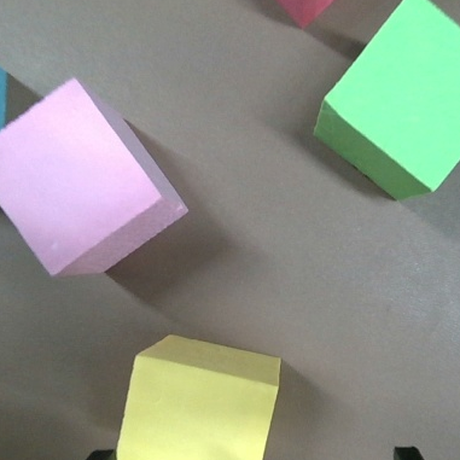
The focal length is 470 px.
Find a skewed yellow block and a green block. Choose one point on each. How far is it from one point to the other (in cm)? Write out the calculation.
Skewed yellow block: pixel (201, 401), depth ≈ 20.1 cm
Green block: pixel (425, 87), depth ≈ 19.5 cm
Difference in the image plane ≈ 16.4 cm
Depth difference = 20.1 − 19.5 = 0.6 cm
Total distance = √(difference in the image plane² + depth difference²) = √(16.4² + 0.6²) = 16.4 cm
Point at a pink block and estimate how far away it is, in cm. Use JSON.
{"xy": [69, 172], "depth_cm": 19.6}
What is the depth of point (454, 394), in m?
0.26
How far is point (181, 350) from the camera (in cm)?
22.7
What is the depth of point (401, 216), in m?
0.26
